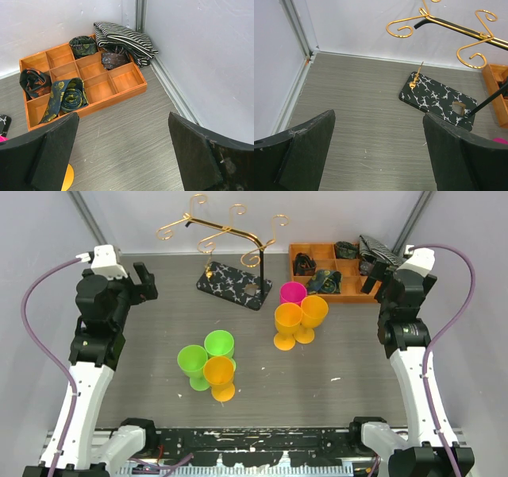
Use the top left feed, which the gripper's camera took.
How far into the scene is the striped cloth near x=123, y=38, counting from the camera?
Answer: Close to 46.6 cm.
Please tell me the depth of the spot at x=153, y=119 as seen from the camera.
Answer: That's 45.2 cm.
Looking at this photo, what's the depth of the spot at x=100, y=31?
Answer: Estimated at 49.9 cm.
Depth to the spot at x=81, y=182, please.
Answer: Depth: 39.0 cm.
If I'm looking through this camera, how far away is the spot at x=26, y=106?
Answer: Roughly 43.6 cm from the viewpoint.
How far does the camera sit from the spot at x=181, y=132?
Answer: Maybe 11.6 cm.
